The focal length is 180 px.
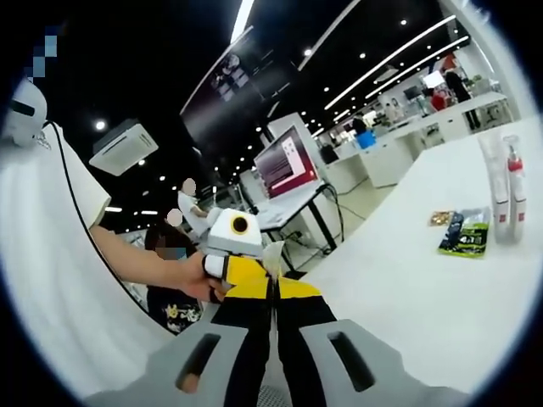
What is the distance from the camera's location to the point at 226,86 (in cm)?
61.1

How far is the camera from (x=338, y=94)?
4.531 meters

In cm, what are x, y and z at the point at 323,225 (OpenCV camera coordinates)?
(23.9, 11.8, 82.2)

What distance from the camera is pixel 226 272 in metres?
0.155

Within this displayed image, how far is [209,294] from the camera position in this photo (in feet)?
0.805

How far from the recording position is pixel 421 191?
1.526 ft

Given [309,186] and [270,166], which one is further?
[270,166]

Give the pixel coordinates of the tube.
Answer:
(490,174)

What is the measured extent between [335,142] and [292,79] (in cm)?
498.1

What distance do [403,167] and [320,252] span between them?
5.819 ft

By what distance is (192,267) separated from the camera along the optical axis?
240mm

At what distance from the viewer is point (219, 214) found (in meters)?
0.260

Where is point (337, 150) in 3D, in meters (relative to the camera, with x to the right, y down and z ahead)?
(1.288, -1.003, 3.359)

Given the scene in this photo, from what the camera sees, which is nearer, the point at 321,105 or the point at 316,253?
the point at 316,253

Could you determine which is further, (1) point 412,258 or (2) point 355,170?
(2) point 355,170

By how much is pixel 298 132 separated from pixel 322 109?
200.92 inches

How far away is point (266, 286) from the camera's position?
9.4 cm

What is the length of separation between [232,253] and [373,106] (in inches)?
242.83
